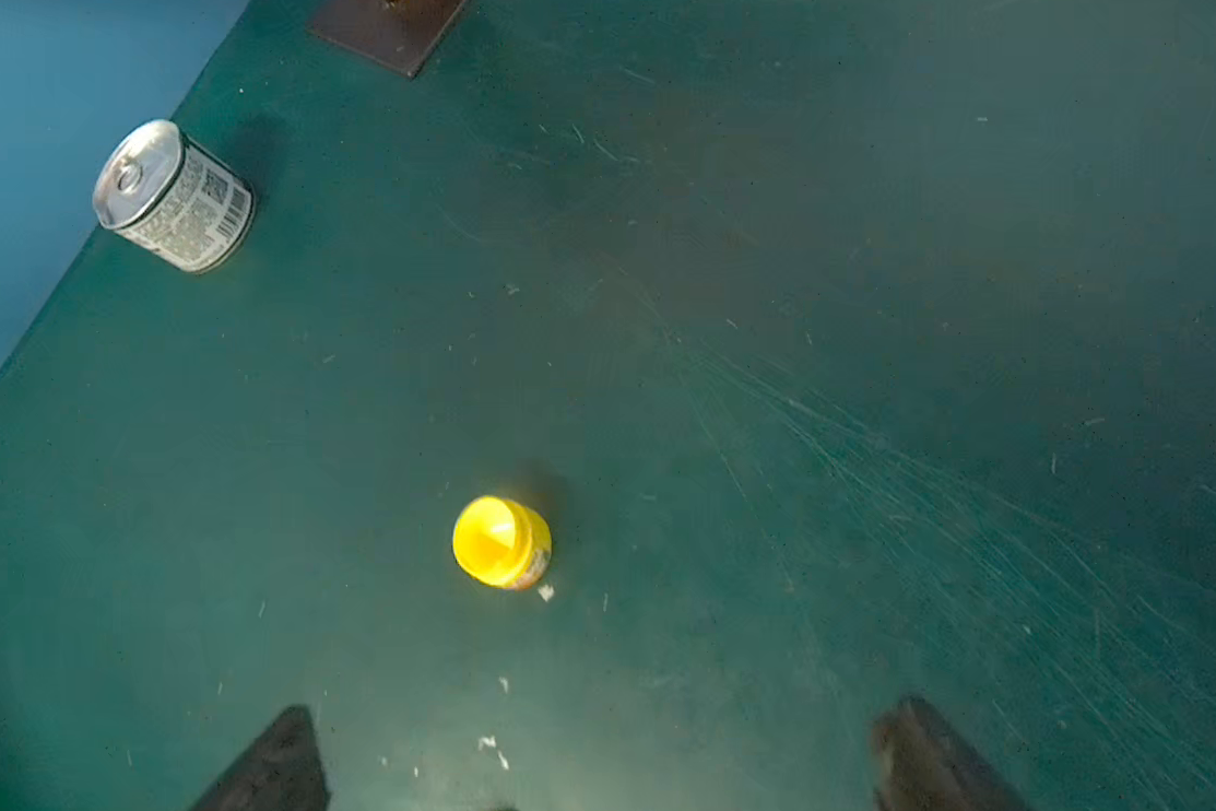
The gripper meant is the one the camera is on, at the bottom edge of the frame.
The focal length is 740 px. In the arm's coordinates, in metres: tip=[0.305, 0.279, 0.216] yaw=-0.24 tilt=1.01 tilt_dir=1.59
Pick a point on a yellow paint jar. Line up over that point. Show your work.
Yellow paint jar: at (500, 531)
Spot straight below the gripper: (809, 763)
Offset right in the picture ≈ -0.111 m
Offset up in the picture ≈ 0.079 m
Picture right, in the arm's axes = (cos(yaw), sin(yaw)) = (cos(-0.24), sin(-0.24)) = (0.971, -0.238)
Picture up, in the arm's axes = (-sin(yaw), cos(yaw)) = (0.238, 0.971)
Move = offset right × picture right + offset up × picture up = -0.111 × (0.971, -0.238) + 0.079 × (0.238, 0.971) = (-0.089, 0.103) m
New position = tip + move = (0.305, 0.279) + (-0.089, 0.103) = (0.216, 0.382) m
Length of the move = √((-0.089)² + 0.103²) = 0.136 m
Lined up before the move (within 0.02 m)? 0.136 ≥ 0.02, so no
